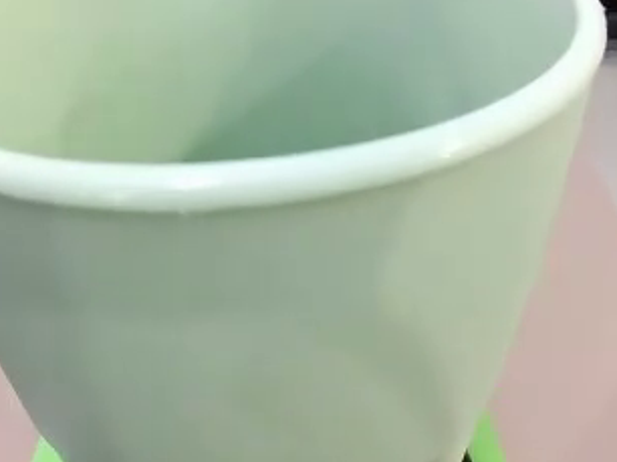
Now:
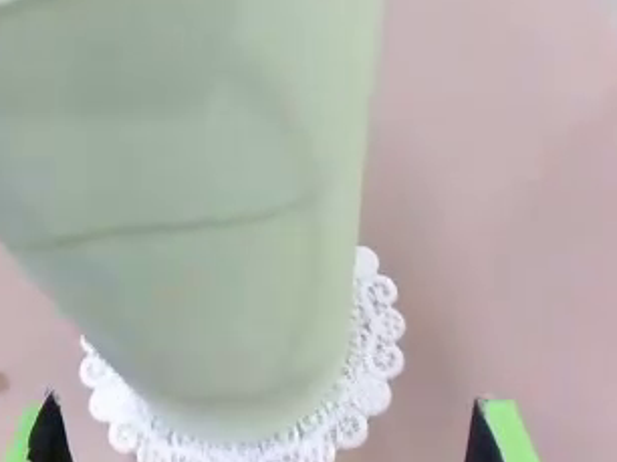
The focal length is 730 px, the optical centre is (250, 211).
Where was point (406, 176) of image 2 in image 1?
hidden
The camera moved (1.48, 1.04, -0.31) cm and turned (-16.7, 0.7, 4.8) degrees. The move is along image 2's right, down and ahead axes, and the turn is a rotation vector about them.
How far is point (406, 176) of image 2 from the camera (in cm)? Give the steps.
In image 1: hidden, so can't triangulate
Estimated depth ~ 24.1 cm
